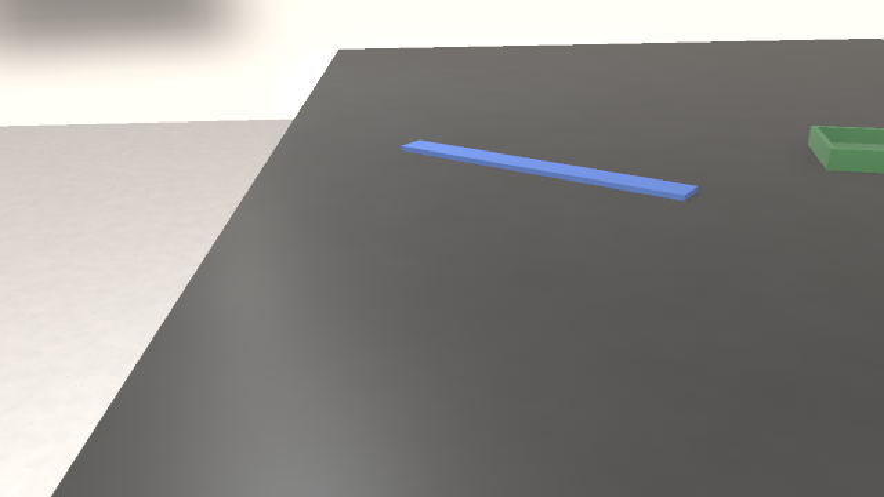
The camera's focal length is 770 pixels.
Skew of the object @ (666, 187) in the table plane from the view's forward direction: 53 degrees
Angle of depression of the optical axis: 22 degrees
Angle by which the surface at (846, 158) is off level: 90 degrees
